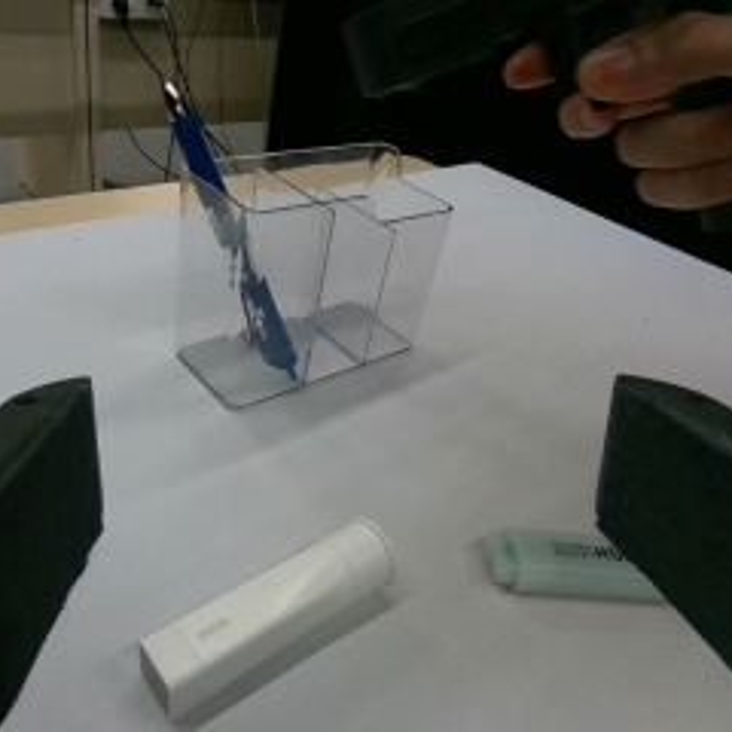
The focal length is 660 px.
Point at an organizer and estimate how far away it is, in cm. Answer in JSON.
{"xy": [318, 224], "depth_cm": 27.9}
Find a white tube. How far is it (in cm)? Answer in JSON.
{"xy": [196, 654], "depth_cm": 19.2}
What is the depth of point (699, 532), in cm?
8.2
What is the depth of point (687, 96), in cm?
22.2
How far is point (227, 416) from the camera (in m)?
0.31
